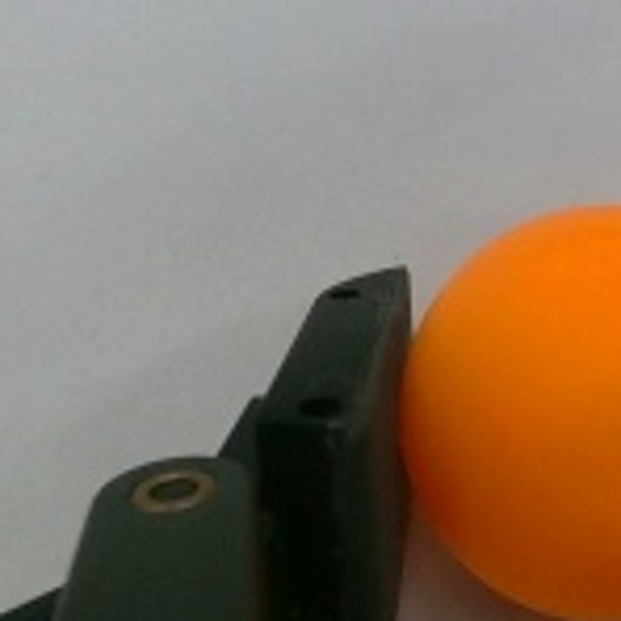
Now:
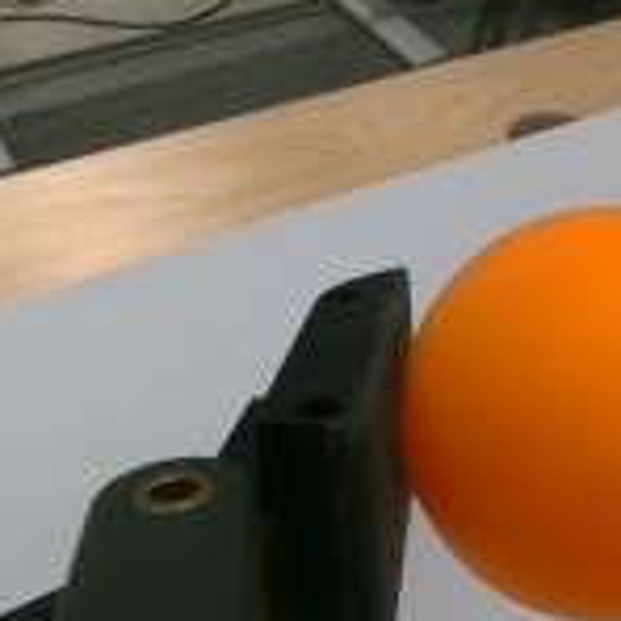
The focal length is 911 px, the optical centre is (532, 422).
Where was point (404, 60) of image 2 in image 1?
out of view
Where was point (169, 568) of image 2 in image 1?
on the gripper
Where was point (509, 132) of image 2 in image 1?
out of view
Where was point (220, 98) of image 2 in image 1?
out of view
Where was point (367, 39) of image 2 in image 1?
out of view
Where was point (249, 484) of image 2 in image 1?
on the gripper
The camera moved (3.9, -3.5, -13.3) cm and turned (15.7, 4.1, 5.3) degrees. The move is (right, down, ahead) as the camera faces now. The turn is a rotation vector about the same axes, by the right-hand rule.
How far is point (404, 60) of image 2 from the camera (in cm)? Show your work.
Match in image 1: out of view, so can't triangulate
Depth by eye ≈ 175.3 cm
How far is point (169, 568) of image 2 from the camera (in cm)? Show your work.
Match in image 1: it moves with the camera, so can't triangulate
Depth by eye ≈ 6.7 cm
